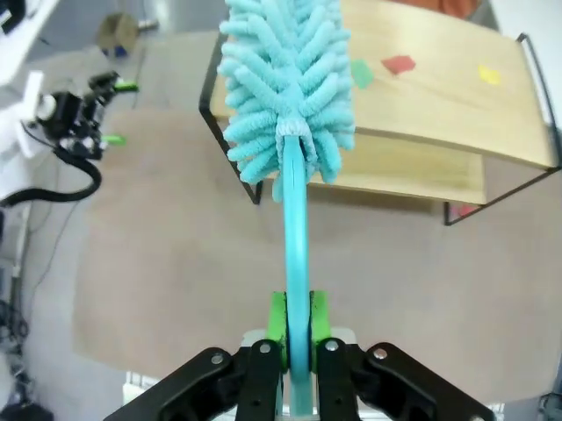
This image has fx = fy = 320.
Q1. Is the point at (x=389, y=254) in excess of 300 millimeters from the lens? (yes/no)
A1. yes

Q2. Is the point at (x=21, y=308) in excess of 900 millimeters from the lens? (yes/no)
A2. yes

Q3. Is the point at (x=87, y=160) in excess of 300 millimeters from the lens? (yes/no)
A3. yes

Q4. Is the point at (x=484, y=144) in excess of 200 millimeters from the lens? (yes/no)
A4. yes

